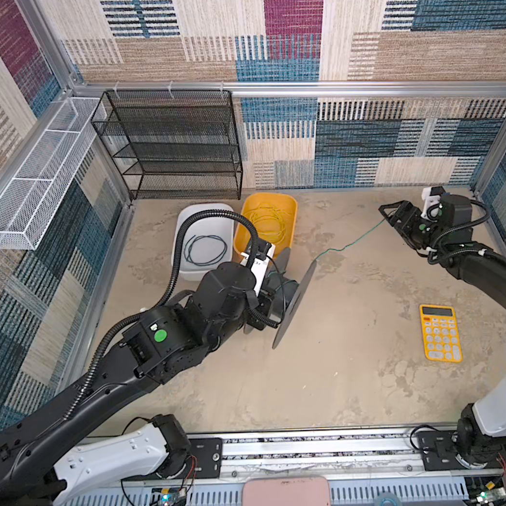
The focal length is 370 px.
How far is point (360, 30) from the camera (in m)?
0.88
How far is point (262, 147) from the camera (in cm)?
115.0
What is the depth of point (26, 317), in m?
0.79
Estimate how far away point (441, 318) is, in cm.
92.2
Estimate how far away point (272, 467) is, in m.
0.73
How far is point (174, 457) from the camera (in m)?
0.64
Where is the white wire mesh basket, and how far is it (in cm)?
(20, 217), 71.6 cm
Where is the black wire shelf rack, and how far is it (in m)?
(169, 144), 1.123 m
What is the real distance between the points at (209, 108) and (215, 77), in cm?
9.6
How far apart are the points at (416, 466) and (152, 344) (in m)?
0.62
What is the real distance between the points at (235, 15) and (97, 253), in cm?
75.5
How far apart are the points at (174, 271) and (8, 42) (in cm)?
64.9
